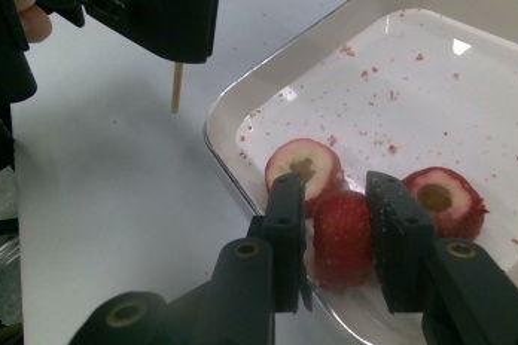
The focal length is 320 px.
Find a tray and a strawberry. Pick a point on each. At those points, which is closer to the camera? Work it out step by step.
Tray: at (468, 85), depth ≈ 14.5 cm
Strawberry: at (444, 192), depth ≈ 10.3 cm
Comparison: 10.3 < 14.5
Closer to the camera: strawberry
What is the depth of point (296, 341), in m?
0.112
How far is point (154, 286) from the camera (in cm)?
14.0
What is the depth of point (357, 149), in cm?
14.4
